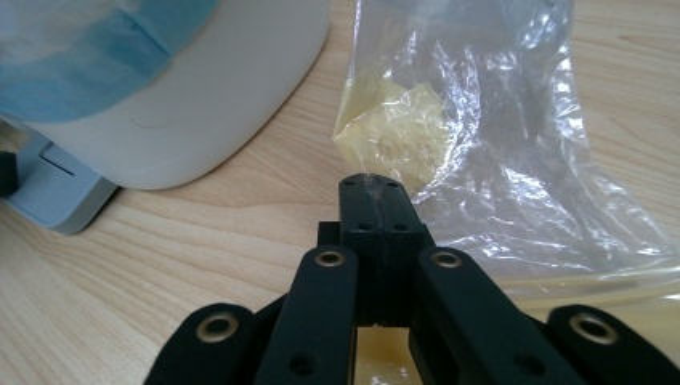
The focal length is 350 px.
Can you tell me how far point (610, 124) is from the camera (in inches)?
6.29

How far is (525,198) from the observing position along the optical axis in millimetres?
132

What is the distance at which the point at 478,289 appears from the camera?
0.065 metres

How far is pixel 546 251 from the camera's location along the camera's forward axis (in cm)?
11.6

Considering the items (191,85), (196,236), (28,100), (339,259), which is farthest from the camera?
(196,236)

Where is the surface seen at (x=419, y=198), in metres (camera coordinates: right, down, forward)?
(0.032, 0.002, 0.141)

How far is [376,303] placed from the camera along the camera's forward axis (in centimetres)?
8.4

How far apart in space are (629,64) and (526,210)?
11.7cm

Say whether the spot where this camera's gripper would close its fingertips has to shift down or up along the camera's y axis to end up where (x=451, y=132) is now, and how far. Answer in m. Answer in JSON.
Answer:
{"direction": "up", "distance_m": 0.034}

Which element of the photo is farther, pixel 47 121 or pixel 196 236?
pixel 196 236

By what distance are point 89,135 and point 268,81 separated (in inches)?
3.16

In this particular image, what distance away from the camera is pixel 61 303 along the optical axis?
152 mm

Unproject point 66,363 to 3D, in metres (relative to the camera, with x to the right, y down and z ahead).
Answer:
(-0.109, 0.068, 0.138)

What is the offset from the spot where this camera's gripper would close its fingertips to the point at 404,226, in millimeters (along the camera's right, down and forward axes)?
(7, 2, -28)

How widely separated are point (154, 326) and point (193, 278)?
23 mm

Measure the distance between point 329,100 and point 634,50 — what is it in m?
0.162

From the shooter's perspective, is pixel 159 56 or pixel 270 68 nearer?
pixel 159 56

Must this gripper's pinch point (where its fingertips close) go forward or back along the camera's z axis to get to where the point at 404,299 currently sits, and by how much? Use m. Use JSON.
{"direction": "back", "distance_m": 0.029}

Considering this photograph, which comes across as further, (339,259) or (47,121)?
(47,121)

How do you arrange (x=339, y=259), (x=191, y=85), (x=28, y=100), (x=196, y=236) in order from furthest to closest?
(x=196, y=236)
(x=191, y=85)
(x=28, y=100)
(x=339, y=259)

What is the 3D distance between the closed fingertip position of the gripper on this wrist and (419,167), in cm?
4.8

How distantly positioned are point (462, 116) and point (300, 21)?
0.312ft

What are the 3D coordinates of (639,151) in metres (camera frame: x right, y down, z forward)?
(0.131, -0.018, 0.151)

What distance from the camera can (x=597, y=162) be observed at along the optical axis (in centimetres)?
14.9

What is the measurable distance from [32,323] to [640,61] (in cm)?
31.2

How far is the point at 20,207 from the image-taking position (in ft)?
0.558

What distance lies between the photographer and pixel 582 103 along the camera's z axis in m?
0.168
